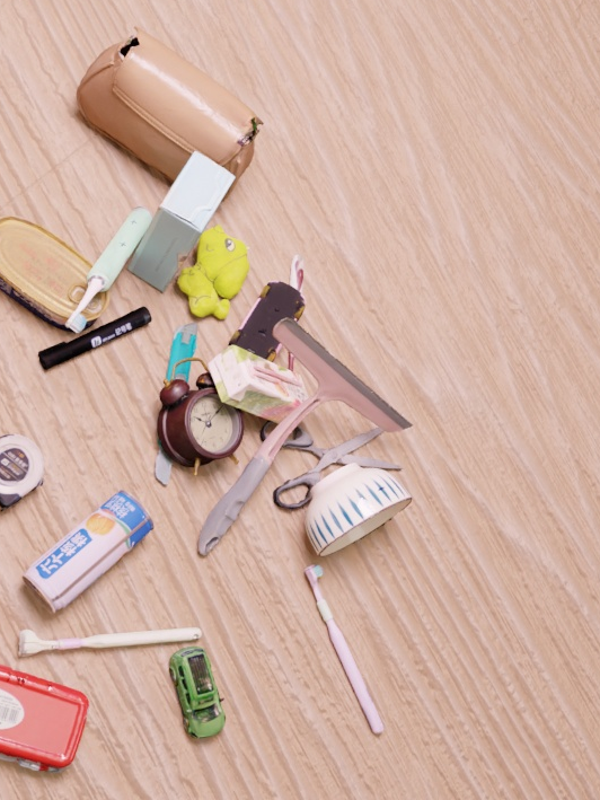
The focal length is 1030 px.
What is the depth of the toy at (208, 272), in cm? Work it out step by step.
Edge pixels: (236, 239), (192, 316)
Physical size across the view ≈ 9.9 cm
Apparent size = √((236 − 192)² + (316 − 239)²) = 89 px
Distance from the camera = focal length × physical size ÷ apparent size = 1030 × 9.9 ÷ 89 = 114.6 cm
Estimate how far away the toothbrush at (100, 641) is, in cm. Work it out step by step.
Edge pixels: (17, 643), (198, 640)
Physical size across the view ≈ 18.1 cm
Apparent size = √((198 − 17)² + (643 − 640)²) = 181 px
Distance from the camera = focal length × physical size ÷ apparent size = 1030 × 18.1 ÷ 181 = 103.0 cm
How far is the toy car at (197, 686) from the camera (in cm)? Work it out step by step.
Edge pixels: (184, 647), (209, 737)
Physical size across the view ≈ 9.5 cm
Apparent size = √((209 − 184)² + (737 − 647)²) = 93 px
Distance from the camera = focal length × physical size ÷ apparent size = 1030 × 9.5 ÷ 93 = 105.2 cm
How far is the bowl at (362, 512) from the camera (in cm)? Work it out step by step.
Edge pixels: (306, 534), (394, 476)
Physical size across the view ≈ 11.3 cm
Apparent size = √((394 − 306)² + (534 − 476)²) = 105 px
Distance from the camera = focal length × physical size ÷ apparent size = 1030 × 11.3 ÷ 105 = 110.8 cm
